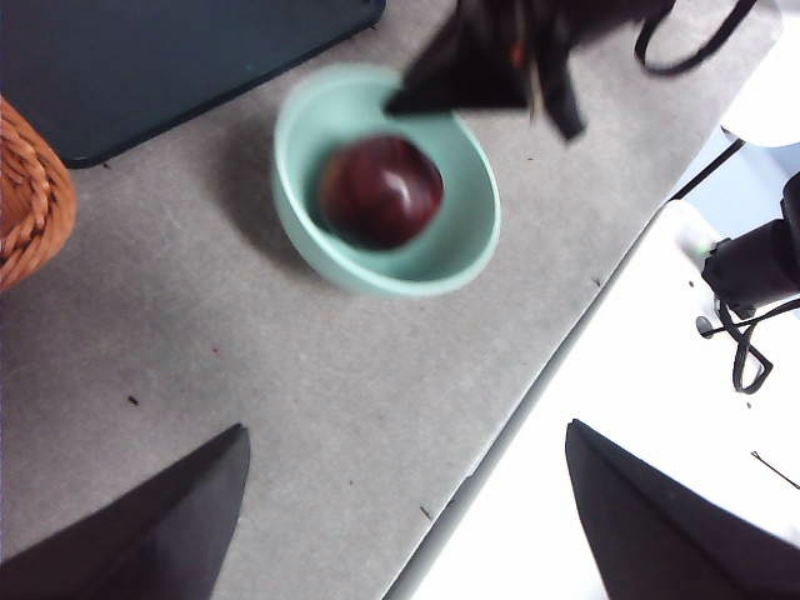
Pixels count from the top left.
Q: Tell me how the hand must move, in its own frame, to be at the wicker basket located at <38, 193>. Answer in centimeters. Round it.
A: It's 14 centimeters to the left, 3 centimeters up and 11 centimeters forward.
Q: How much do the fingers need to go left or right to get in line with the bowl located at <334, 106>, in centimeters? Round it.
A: 4 centimeters to the left.
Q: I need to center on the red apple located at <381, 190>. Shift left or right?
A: Left, as far as I can tell.
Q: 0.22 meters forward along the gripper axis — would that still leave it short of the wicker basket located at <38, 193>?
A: No
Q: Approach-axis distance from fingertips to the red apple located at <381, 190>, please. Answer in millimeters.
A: 184 millimeters in the pointing direction.
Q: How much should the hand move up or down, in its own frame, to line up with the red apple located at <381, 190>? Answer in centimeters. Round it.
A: The TCP, moving up or down in the gripper frame to center on the red apple located at <381, 190>, needs to go 2 centimeters up.
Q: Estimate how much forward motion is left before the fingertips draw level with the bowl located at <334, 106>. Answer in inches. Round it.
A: 9 inches or so.
